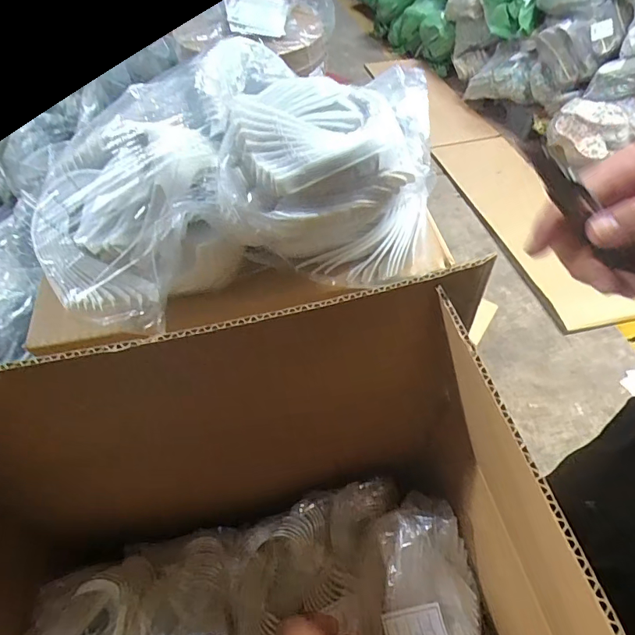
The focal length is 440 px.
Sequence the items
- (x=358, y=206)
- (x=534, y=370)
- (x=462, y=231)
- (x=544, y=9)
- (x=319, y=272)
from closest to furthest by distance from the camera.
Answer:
(x=358, y=206) < (x=319, y=272) < (x=534, y=370) < (x=462, y=231) < (x=544, y=9)

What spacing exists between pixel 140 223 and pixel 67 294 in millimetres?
74

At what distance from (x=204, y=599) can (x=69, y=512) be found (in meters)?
0.163

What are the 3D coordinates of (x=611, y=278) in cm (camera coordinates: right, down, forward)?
(19.0, -2.5, 28.4)

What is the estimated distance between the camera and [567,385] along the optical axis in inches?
51.15

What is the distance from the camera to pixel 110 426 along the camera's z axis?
402mm

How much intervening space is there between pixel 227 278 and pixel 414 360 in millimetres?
190

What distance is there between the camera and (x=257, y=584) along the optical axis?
0.465m

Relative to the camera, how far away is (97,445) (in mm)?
408

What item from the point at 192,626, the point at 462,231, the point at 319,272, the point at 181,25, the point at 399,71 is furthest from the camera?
the point at 462,231

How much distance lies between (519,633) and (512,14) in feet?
9.240

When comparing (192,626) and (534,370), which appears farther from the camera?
(534,370)

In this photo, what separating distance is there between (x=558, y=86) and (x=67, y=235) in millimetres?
2396

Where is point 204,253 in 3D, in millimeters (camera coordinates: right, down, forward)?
(-79, -45, 307)

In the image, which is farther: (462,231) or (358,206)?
(462,231)

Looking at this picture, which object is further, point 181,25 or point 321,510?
point 181,25

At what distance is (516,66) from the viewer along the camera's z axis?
2.208 meters

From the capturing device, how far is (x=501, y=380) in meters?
1.309

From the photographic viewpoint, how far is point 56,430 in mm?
382

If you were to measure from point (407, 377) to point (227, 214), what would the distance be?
0.236 m

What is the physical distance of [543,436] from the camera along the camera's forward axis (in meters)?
1.202

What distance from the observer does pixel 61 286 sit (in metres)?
0.303

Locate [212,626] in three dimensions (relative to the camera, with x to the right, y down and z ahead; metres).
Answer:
(-0.105, 0.310, 0.441)
